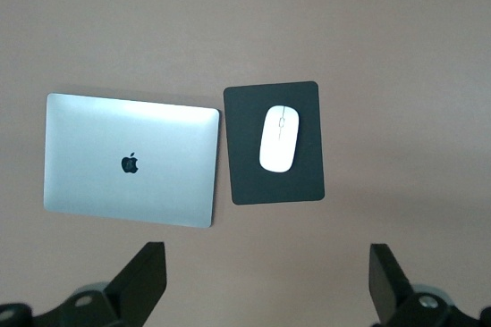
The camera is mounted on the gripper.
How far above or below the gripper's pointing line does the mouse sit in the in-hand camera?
Up: 11 millimetres

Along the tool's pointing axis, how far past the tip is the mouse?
427 millimetres

